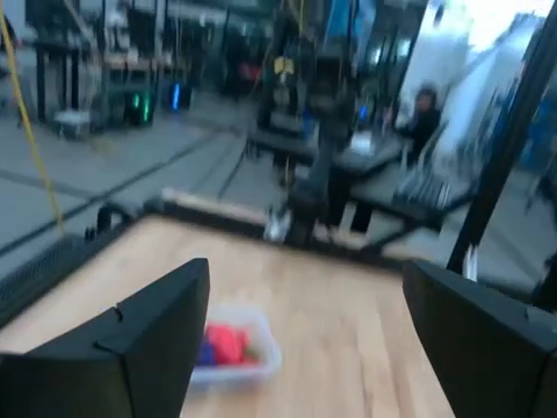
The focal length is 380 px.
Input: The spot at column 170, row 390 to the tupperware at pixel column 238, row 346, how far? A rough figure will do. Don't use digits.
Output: Forty-four centimetres
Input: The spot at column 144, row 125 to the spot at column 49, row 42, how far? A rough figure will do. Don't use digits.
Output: One hundred thirty-four centimetres
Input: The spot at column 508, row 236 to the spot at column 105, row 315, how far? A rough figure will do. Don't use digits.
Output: Four hundred twenty-one centimetres
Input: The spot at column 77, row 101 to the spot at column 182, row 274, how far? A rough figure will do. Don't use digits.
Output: Four hundred sixty-one centimetres
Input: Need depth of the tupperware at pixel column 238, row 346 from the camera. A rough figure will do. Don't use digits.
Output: Forty-nine centimetres
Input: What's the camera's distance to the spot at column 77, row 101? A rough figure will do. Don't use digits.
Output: Four hundred centimetres
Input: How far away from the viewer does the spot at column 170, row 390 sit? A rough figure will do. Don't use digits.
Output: Eight centimetres
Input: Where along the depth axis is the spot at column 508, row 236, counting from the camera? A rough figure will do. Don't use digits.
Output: Three hundred sixty-two centimetres
